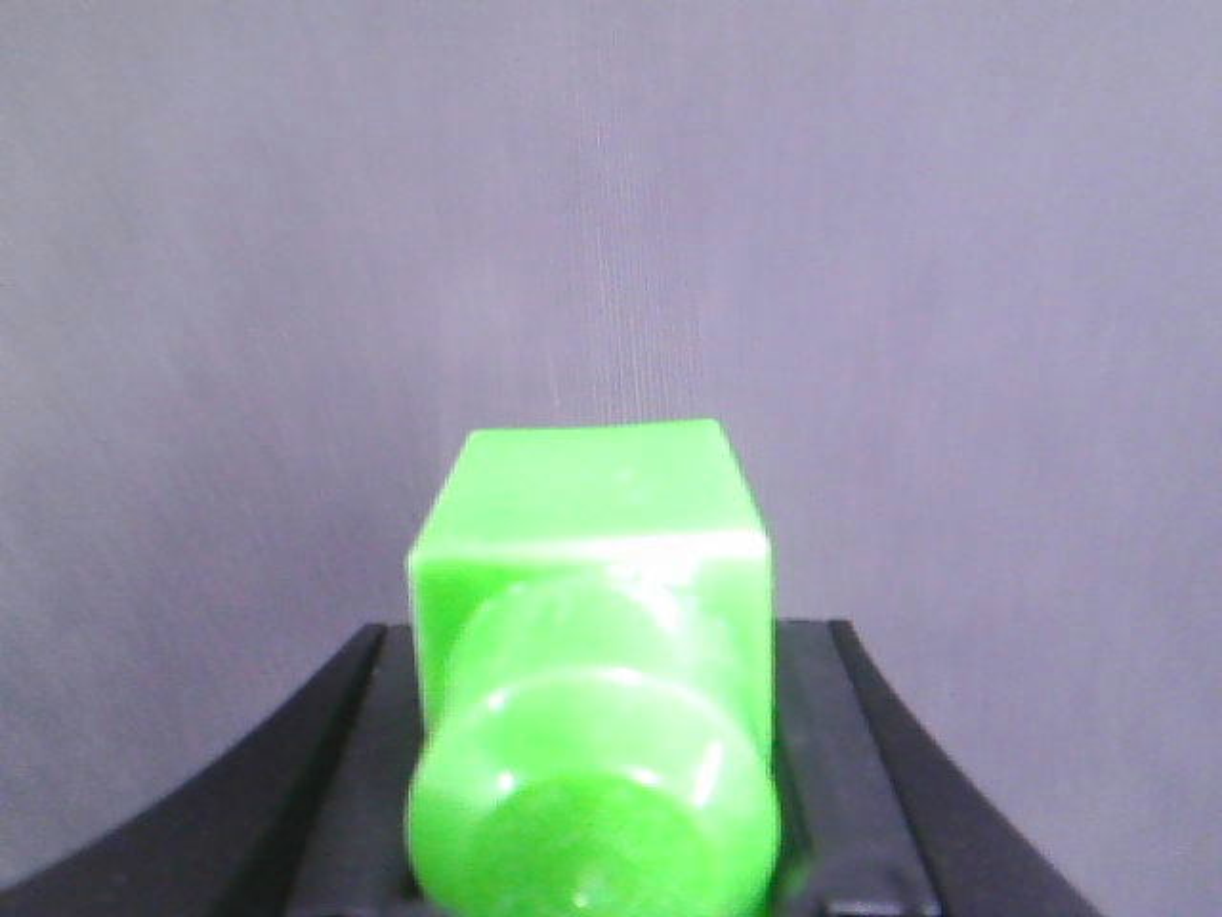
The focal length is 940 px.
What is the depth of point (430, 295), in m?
0.332
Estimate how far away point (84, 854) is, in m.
0.075
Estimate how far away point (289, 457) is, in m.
0.303
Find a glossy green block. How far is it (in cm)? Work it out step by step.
Position in the image: (592, 568)
Endpoints: (419, 668), (772, 668)
Apparent span = 772 - 419 = 353 px
Actual span: about 3.4 cm
Depth = focal length * actual span / apparent span = 940 * 3.4 / 353 = 9.1 cm
